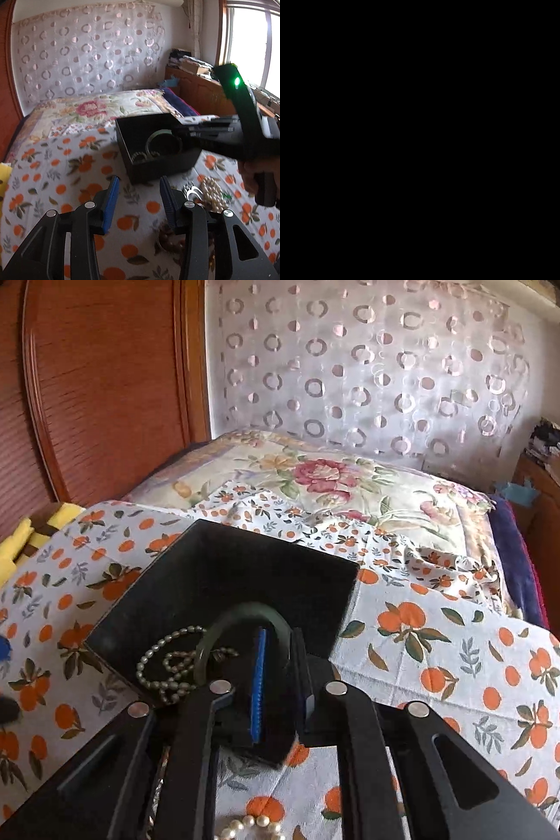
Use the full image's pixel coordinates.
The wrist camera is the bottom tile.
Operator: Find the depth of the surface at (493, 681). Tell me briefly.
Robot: Around 147 mm.
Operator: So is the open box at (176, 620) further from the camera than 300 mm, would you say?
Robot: Nope
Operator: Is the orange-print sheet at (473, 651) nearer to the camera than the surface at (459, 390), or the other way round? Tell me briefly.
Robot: The orange-print sheet at (473, 651) sits closer.
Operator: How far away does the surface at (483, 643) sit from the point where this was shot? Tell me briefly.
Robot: Around 174 mm.
